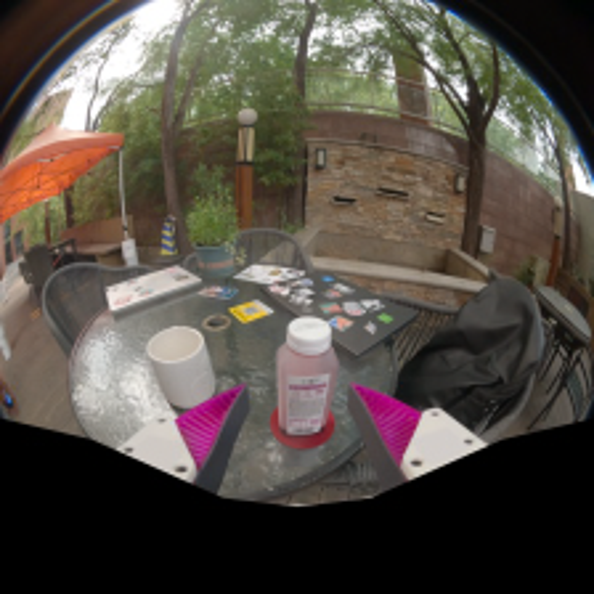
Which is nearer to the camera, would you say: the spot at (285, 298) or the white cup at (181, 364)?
white cup at (181, 364)
